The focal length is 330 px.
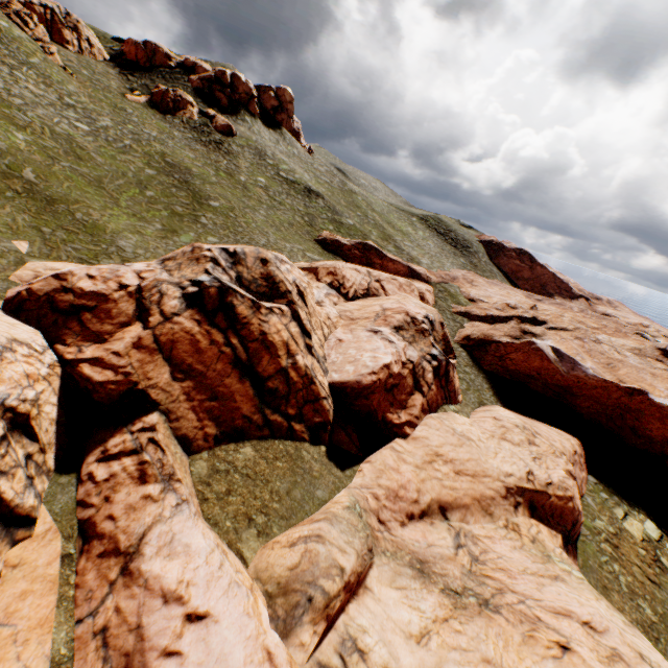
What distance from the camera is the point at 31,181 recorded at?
24453 millimetres

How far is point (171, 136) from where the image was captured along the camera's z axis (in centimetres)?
4425

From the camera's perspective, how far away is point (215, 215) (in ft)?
113

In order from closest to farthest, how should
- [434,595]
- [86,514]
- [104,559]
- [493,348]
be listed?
[104,559] < [86,514] < [434,595] < [493,348]

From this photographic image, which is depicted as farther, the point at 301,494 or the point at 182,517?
the point at 301,494

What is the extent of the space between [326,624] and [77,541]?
9.62m

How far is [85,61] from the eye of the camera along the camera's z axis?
151ft

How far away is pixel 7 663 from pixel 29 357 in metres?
9.67

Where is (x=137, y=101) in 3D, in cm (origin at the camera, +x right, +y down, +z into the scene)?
(-2734, -3227, 4641)

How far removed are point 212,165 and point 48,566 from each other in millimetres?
44466

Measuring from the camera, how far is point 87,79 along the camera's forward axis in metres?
42.1

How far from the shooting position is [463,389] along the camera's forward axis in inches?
1308

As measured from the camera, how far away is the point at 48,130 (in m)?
30.0

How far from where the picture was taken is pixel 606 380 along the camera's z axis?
33.8 m

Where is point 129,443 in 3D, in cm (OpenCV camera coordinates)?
(-883, 472, 1446)

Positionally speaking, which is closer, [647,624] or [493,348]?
[647,624]

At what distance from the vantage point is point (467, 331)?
4131 cm

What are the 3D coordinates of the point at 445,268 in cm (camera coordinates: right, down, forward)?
(1958, -1149, 5884)

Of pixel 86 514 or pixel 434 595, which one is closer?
pixel 86 514

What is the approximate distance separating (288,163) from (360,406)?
161 ft

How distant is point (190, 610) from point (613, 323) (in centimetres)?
7288

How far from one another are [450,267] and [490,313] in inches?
728

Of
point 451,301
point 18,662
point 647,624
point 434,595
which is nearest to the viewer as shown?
point 18,662
